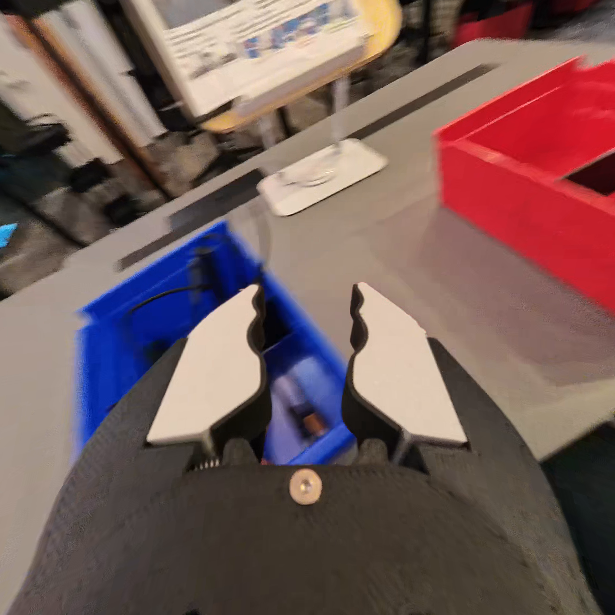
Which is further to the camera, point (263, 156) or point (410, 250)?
point (263, 156)

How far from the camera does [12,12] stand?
1.098 m

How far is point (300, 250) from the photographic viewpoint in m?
0.420

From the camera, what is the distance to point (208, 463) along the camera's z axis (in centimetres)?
6.5

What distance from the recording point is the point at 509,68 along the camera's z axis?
0.564 metres

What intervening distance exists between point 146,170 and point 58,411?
1853mm

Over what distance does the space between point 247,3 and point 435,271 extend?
448 millimetres

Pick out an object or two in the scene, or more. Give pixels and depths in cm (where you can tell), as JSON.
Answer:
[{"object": "blue bin", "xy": [110, 349], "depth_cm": 31.2}, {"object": "black cable", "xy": [159, 296]}]

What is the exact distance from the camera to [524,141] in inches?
14.31

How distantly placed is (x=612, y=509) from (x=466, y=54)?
941 mm

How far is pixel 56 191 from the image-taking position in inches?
128.30

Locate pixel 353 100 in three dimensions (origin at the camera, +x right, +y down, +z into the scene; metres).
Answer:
(0.425, -1.928, 2.402)

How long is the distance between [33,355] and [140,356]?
0.948 feet

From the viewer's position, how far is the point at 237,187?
23.60 inches

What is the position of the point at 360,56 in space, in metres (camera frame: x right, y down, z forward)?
(0.078, -0.366, 0.377)

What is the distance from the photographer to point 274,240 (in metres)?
0.453

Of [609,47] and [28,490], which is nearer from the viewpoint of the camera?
[28,490]

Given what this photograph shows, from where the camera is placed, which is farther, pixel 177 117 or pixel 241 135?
pixel 241 135
